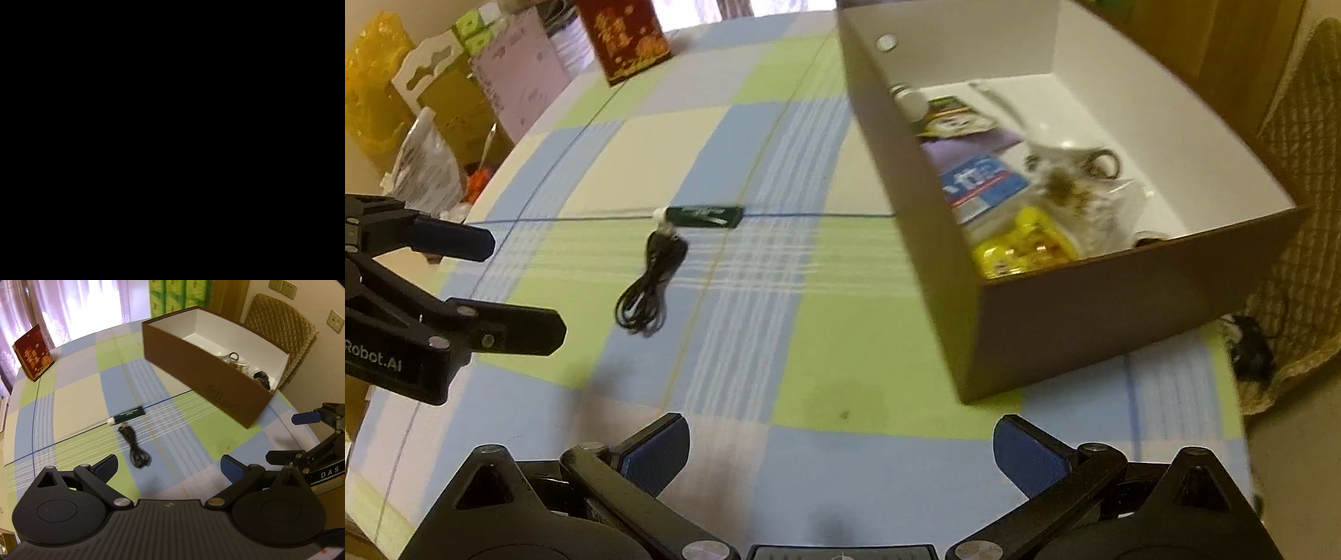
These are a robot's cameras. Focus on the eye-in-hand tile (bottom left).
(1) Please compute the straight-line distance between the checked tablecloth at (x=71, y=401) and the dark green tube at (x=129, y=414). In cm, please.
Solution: Taking depth into account, the checked tablecloth at (x=71, y=401) and the dark green tube at (x=129, y=414) are 17.1 cm apart.
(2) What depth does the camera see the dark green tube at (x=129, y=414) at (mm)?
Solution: The dark green tube at (x=129, y=414) is at a depth of 330 mm.
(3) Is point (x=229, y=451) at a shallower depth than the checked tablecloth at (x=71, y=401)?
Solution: yep
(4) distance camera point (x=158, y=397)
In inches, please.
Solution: In this image, the depth of point (x=158, y=397) is roughly 14.5 in.
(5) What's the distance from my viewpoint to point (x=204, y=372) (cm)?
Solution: Point (x=204, y=372) lies at roughly 31.6 cm from the camera.
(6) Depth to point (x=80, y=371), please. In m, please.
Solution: The z-distance from the camera to point (x=80, y=371) is 0.413 m.
